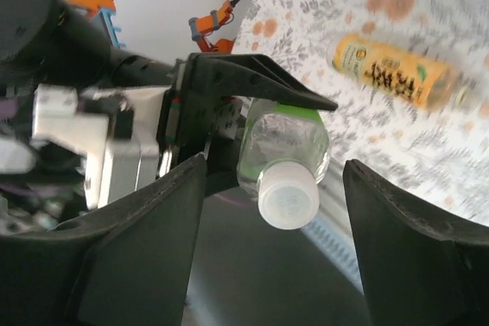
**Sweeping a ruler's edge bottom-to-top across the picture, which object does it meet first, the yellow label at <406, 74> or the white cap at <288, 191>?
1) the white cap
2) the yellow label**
1) the white cap

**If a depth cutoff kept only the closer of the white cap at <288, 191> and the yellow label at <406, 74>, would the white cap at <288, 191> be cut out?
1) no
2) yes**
1) no

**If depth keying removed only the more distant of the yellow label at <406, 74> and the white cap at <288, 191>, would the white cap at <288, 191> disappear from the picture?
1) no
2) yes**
1) no

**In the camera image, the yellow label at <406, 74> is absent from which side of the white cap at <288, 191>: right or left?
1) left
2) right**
1) left

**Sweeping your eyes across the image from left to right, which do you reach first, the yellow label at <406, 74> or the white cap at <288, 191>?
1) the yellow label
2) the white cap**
2) the white cap

